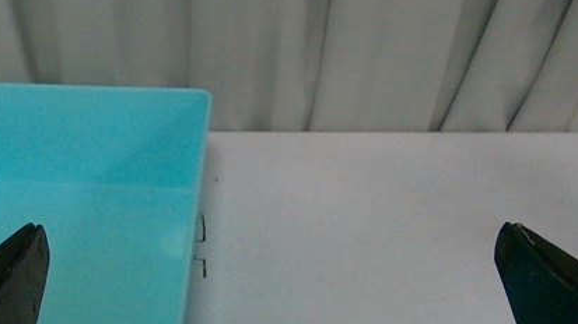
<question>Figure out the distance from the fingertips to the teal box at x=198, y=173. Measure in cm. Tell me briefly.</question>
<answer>roughly 29.0 cm</answer>
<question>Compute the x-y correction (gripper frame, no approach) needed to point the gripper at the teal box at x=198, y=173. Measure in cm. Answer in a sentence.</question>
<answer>You'd move 1.9 cm left and 16.4 cm down.</answer>
